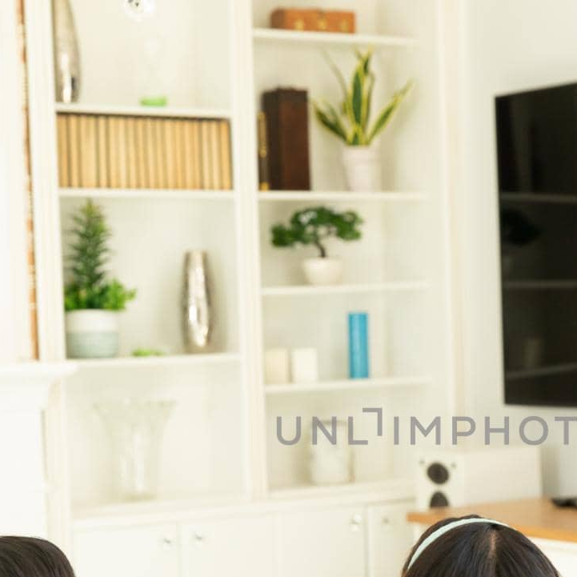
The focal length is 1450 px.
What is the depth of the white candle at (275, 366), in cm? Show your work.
Opposite edges: (277, 347), (277, 384)
Actual span ~ 12.2 cm
Apparent span = 384 - 347 = 37 px
Distance = focal length * actual span / apparent span = 1450 * 12.2 / 37 = 478.1 cm
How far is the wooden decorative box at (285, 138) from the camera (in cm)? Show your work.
Opposite edges: (285, 87), (285, 190)
Actual span ~ 33.8 cm
Apparent span = 190 - 87 = 103 px
Distance = focal length * actual span / apparent span = 1450 * 33.8 / 103 = 475.8 cm
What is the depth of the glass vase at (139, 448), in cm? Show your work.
Opposite edges: (134, 399), (134, 500)
Actual span ~ 32.0 cm
Apparent span = 500 - 399 = 101 px
Distance = focal length * actual span / apparent span = 1450 * 32.0 / 101 = 459.4 cm
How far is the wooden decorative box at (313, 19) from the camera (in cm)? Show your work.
Opposite edges: (269, 17), (356, 22)
Actual span ~ 28.8 cm
Apparent span = sqrt((356 - 269)**2 + (22 - 17)**2) = 87 px
Distance = focal length * actual span / apparent span = 1450 * 28.8 / 87 = 480.0 cm
